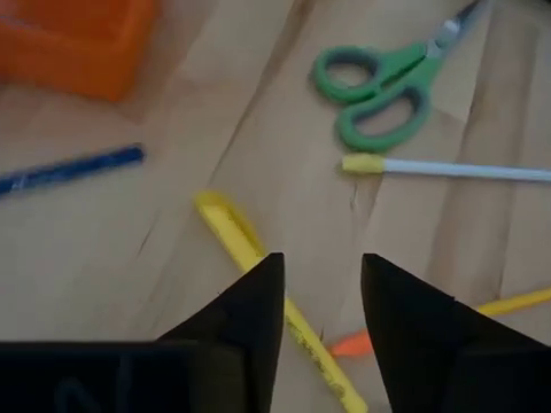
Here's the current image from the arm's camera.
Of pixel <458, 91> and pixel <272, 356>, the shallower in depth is pixel <272, 356>.
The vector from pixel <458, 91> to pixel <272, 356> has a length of 249 mm.
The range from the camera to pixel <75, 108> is 202 mm.
